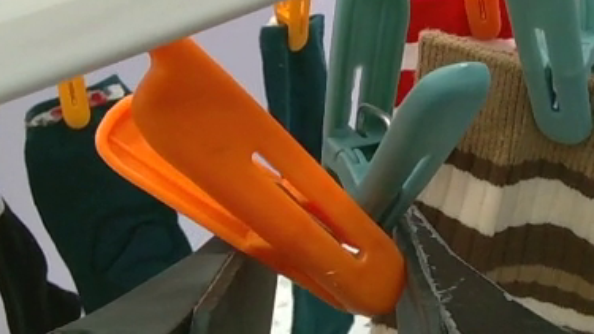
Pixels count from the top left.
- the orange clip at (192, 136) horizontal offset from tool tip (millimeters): left 16
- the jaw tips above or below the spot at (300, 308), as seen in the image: above
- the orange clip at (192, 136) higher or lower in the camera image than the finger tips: higher
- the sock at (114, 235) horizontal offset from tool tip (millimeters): left 148
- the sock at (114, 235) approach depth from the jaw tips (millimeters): 119
